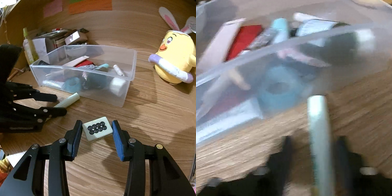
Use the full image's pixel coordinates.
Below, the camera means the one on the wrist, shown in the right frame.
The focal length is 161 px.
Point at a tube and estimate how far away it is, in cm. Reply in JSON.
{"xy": [322, 161], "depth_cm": 11.3}
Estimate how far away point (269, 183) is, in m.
0.07
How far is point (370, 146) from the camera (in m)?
0.13
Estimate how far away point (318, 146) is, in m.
0.12
